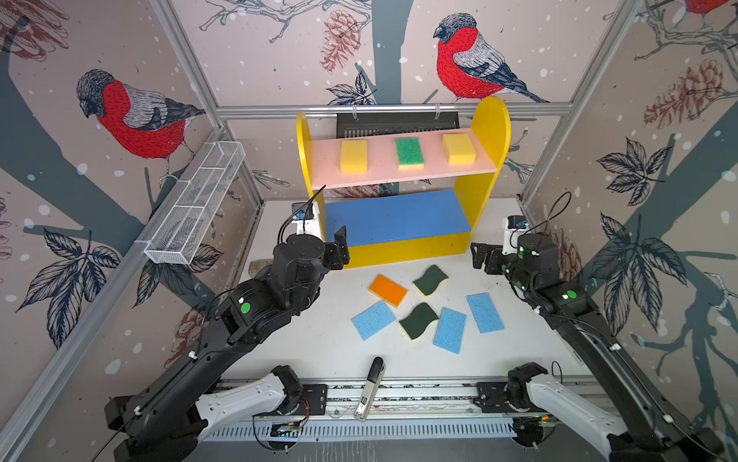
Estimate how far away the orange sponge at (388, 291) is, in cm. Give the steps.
Edge pixels: (372, 282), (404, 300)
Real span ≈ 12.3 cm
Apparent span = √((404 − 372)² + (300 − 282)²) = 37 px
Focal length ≈ 280 px
Depth = focal length × real span ÷ apparent span = 280 × 12.3 ÷ 37 = 93.1 cm
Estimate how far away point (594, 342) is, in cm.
45.2
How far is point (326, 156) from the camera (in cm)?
77.6
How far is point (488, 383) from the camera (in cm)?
76.3
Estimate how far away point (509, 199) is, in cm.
123.6
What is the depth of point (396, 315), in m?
0.898
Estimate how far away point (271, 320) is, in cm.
39.9
